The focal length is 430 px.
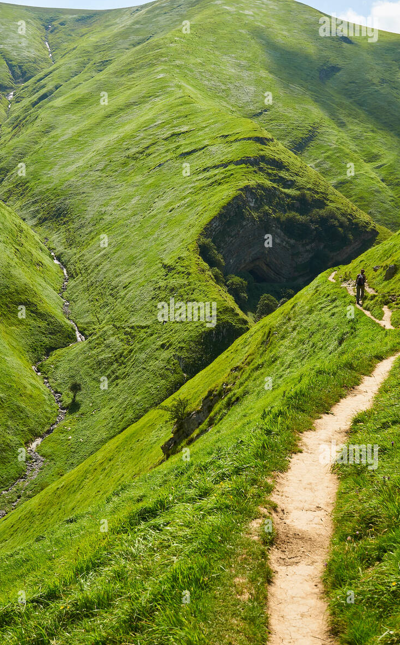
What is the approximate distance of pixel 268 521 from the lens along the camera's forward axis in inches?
441

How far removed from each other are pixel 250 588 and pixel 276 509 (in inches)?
125

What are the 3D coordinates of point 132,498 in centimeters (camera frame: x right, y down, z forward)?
(-331, 866, 2056)

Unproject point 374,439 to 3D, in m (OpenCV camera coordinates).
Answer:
(5.87, 3.97, 14.47)

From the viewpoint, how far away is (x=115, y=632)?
8.40m

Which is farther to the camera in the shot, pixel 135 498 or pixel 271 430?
pixel 135 498

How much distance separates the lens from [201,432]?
153 feet

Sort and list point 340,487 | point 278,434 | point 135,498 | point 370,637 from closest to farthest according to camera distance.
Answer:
point 370,637
point 340,487
point 278,434
point 135,498

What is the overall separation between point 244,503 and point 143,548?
3.04 metres

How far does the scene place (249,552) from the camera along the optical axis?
33.1 ft

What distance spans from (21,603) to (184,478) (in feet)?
25.0

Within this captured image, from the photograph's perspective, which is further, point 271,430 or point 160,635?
point 271,430

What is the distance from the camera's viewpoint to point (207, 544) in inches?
409

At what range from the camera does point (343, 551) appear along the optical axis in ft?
32.8

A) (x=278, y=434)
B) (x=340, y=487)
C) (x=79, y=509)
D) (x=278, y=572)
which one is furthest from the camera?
(x=79, y=509)

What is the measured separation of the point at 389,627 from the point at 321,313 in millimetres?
35243

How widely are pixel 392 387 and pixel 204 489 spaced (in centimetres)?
936

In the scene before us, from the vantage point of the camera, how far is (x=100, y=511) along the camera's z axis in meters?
23.6

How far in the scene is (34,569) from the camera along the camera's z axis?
17036 millimetres

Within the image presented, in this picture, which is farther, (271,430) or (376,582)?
(271,430)

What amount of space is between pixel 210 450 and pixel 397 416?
8591 mm

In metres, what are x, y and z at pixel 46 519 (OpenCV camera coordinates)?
(-26.19, 33.83, 71.31)

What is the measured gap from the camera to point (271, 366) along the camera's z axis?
4338 centimetres
